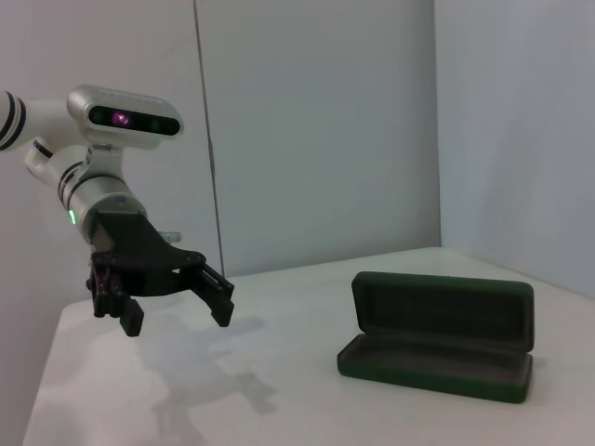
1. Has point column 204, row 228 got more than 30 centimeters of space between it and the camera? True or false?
true
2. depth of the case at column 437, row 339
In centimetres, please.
52.8 centimeters
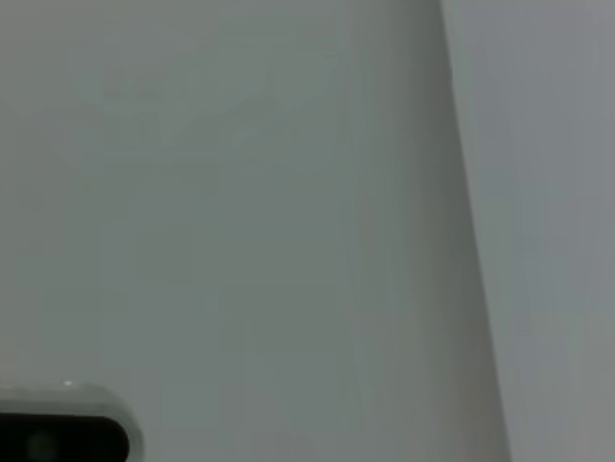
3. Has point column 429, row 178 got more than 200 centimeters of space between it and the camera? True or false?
false
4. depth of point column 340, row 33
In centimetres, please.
82.9 centimeters
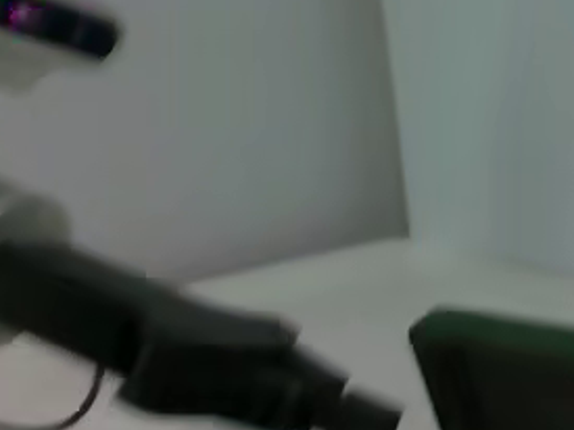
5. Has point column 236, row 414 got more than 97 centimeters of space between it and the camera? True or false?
false
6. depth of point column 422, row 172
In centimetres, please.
93.4 centimeters
